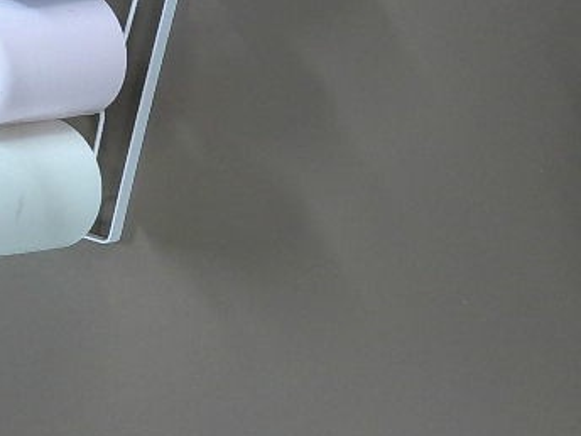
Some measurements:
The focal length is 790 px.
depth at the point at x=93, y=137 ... 53 cm.
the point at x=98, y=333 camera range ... 53 cm.
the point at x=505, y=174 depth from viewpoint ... 46 cm.
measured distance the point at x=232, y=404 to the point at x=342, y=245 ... 13 cm.
